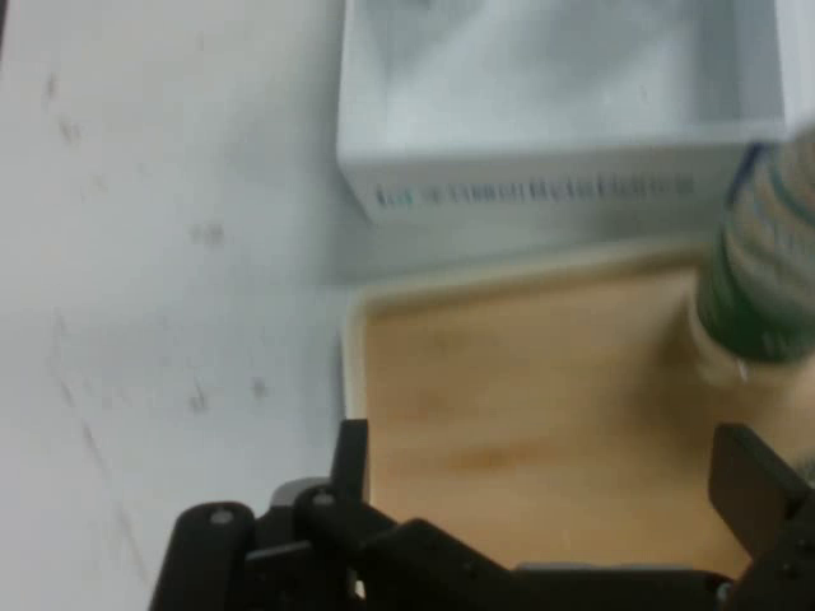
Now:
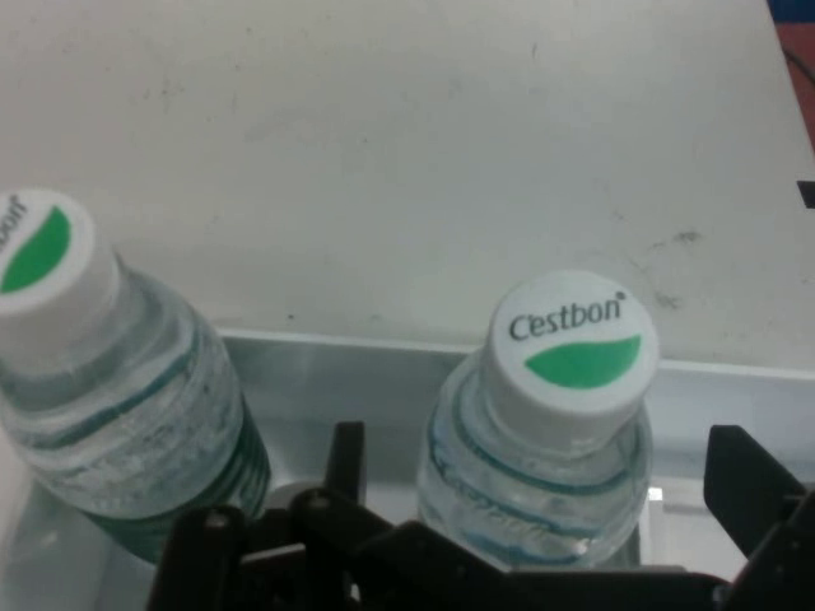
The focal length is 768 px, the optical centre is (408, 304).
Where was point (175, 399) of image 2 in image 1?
out of view
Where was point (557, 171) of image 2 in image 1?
out of view
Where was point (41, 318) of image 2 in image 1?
out of view
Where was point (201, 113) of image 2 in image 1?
out of view
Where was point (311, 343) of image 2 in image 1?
out of view
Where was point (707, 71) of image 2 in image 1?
out of view
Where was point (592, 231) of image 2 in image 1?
out of view
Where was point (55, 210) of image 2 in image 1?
out of view
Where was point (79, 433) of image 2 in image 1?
out of view
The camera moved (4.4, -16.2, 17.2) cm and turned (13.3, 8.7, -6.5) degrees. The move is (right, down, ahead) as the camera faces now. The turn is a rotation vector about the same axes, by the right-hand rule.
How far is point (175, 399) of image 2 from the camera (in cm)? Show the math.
Same point in image 1: out of view, so can't triangulate
Depth ≈ 18.2 cm
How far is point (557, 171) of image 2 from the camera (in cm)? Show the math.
Same point in image 1: out of view, so can't triangulate
Depth ≈ 40.4 cm
